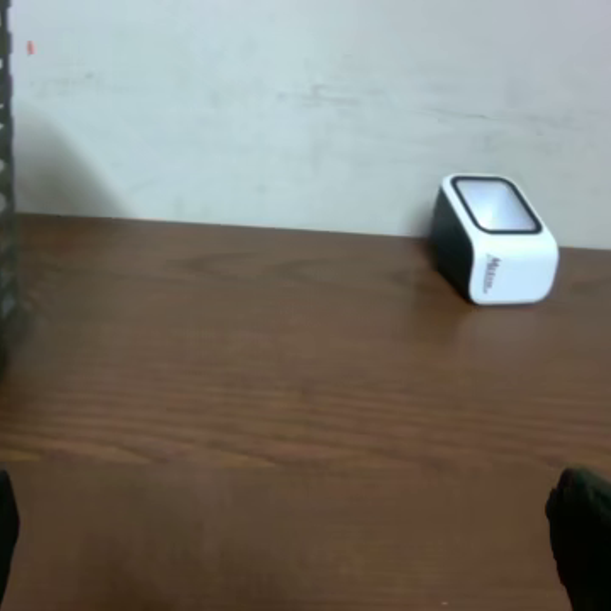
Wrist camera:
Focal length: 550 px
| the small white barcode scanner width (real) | 11.7 cm |
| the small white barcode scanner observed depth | 48.2 cm |
